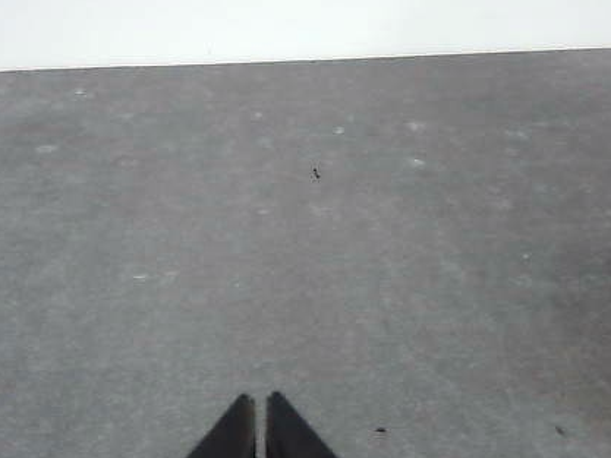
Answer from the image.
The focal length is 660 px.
- Say the depth of the spot at [409, 92]. Use millimetres. No need to be exact. Format: JSON
- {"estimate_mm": 630}
- Any idea how far the spot at [290, 41] is from the spot at [235, 15]? Use millimetres. No need to be exact. Format: JSON
- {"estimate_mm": 63}
- Check whether the distance from the camera to the spot at [182, 388] exceeds 480 mm. Format: JSON
- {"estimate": false}
- Depth reading at the spot at [290, 41]? Use millimetres. No need to be exact. Format: JSON
- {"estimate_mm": 698}
- In this picture, how far from the camera is the spot at [602, 217]? Use millimetres. No need to be exact. Format: JSON
- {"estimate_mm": 432}
- Tell me: the spot at [563, 280] or the spot at [600, 29], which is nearer the camera? Format: JSON
- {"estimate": "spot at [563, 280]"}
- Guess how far the spot at [235, 15] is from the lens. Use millimetres. No need to be exact. Format: JSON
- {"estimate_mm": 677}
